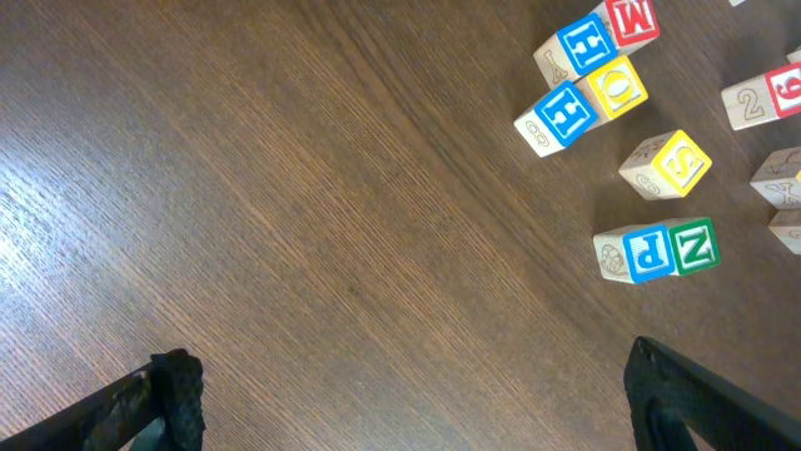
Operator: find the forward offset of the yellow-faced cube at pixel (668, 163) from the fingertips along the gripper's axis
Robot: 6.5 in.
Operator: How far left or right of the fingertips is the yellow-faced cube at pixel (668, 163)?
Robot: 6.4 in right.
